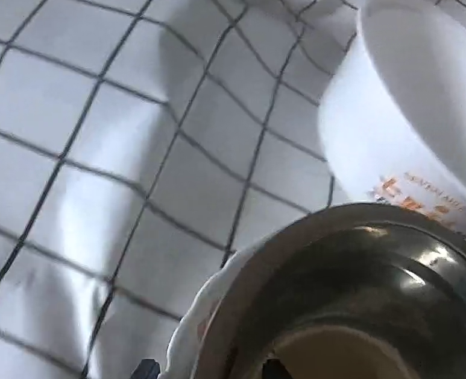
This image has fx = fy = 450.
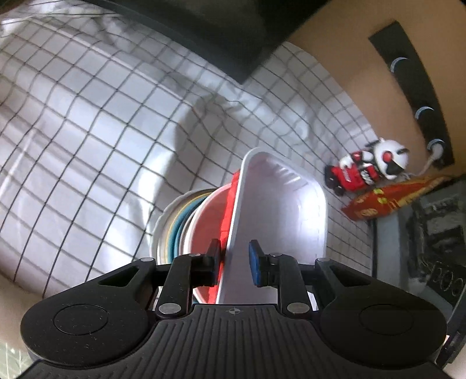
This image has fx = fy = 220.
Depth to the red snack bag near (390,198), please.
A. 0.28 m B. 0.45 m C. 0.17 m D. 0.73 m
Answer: B
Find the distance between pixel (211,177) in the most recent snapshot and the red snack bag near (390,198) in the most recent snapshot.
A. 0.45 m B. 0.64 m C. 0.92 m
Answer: A
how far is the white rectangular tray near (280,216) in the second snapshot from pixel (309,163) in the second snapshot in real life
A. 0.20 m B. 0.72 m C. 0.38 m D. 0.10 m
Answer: C
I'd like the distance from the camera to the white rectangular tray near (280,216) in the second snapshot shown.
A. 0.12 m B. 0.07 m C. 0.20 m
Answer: C
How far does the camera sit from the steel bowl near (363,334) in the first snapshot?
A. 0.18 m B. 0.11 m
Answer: A
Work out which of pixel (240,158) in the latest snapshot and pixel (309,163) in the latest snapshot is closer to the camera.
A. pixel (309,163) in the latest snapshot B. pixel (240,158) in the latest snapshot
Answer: B
